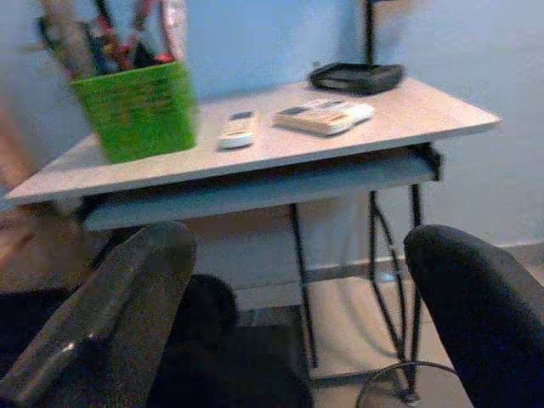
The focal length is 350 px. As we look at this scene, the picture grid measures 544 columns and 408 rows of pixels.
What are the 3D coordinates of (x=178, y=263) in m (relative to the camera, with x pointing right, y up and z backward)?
(-0.025, -0.015, -0.087)

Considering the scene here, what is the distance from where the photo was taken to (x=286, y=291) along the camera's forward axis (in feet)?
2.49

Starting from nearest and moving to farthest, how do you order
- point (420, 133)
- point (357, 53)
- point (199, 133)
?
point (420, 133), point (199, 133), point (357, 53)

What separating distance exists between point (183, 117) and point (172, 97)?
0.03 meters

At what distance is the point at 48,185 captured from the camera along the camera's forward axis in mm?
473

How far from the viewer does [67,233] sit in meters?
0.53

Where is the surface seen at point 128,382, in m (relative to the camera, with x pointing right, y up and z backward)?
(-0.028, -0.034, -0.066)

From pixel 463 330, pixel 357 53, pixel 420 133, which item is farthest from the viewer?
pixel 357 53

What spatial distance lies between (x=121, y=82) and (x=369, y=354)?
827 mm

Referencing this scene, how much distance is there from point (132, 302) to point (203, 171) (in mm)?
386

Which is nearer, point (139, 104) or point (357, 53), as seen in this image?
point (139, 104)

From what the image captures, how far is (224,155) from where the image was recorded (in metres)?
0.47

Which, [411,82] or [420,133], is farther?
[411,82]

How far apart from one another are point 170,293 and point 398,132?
41.7 centimetres

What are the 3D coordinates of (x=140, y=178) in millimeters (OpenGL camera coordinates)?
(-175, 32, -444)

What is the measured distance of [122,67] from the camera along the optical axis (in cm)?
46.5

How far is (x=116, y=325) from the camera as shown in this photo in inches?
2.37

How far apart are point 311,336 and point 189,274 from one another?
0.81 meters

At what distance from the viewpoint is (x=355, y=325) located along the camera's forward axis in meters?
0.95

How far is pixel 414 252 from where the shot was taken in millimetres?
99

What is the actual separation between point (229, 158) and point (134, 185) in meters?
0.13

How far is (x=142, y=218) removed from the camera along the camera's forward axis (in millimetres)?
486

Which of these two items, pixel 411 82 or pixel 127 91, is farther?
pixel 411 82
